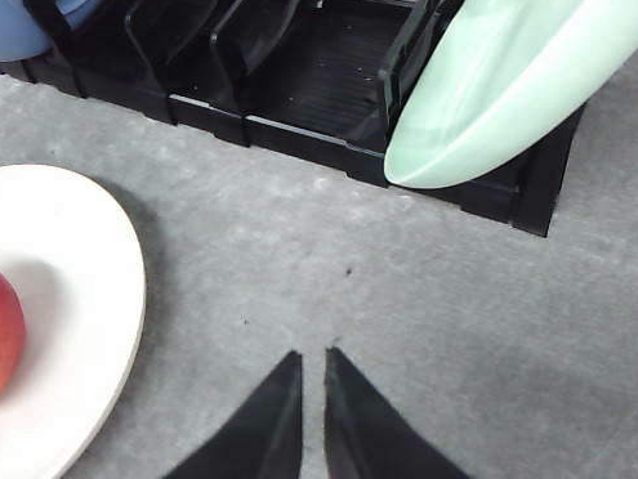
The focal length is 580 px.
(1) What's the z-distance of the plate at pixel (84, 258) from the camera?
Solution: around 12.3in
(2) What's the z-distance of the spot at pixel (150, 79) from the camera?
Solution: around 13.4in
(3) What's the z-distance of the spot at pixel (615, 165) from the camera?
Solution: around 11.0in
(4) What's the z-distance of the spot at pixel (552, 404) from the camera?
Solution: around 9.3in
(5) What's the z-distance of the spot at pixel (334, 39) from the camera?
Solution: around 13.7in
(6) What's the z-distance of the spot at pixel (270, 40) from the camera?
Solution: around 13.2in
